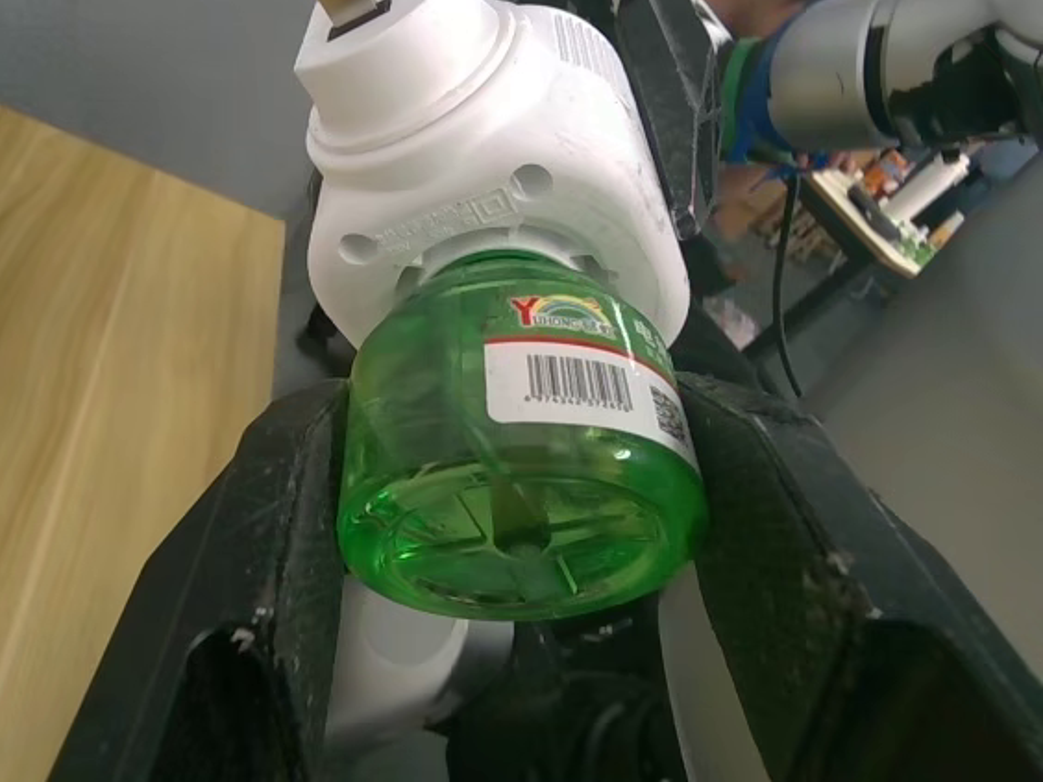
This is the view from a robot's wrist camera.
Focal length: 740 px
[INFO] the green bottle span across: 4 cm
